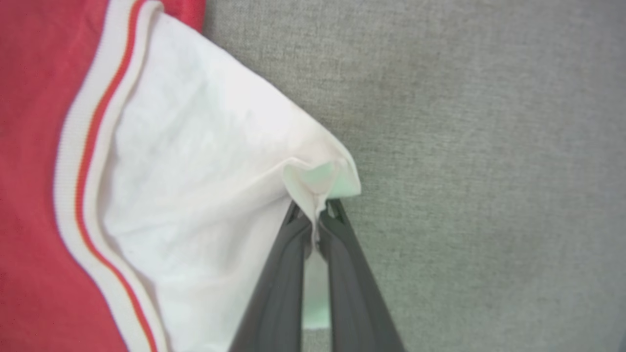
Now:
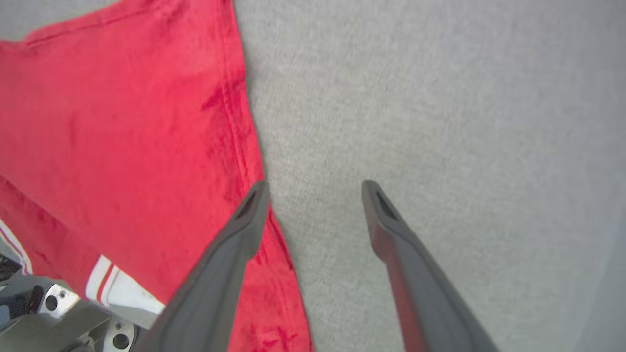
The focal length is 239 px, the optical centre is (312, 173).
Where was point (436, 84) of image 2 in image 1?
[337, 20]
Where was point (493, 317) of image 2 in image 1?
[503, 339]
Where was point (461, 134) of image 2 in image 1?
[401, 94]
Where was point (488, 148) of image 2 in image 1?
[451, 105]
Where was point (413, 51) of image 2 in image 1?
out of view
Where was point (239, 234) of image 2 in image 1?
on the gripper
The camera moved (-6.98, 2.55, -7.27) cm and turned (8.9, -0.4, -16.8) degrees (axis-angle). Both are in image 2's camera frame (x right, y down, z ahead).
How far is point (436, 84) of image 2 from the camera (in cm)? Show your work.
Same point in image 1: (337, 20)
Lens distortion: small
Without the rotation = (337, 20) rotated by (-8.9, 0.4, 16.8) degrees = (371, 80)
Parallax in x = 371 - 436 = -65 px
Pixels from centre = 371 - 312 = 59 px
Depth = (focal length * move right - pixels from centre * move ahead) / parallax = (239 * (-6.98) - 59 * (-7.27)) / (-65) = (-1668.22 - (-428.93)) / (-65) = -1239.29 / (-65) = 19.1 cm
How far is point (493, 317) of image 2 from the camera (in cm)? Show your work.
Same point in image 1: (503, 339)
Lens distortion: too large to triangulate
Estimated depth: about 18.2 cm
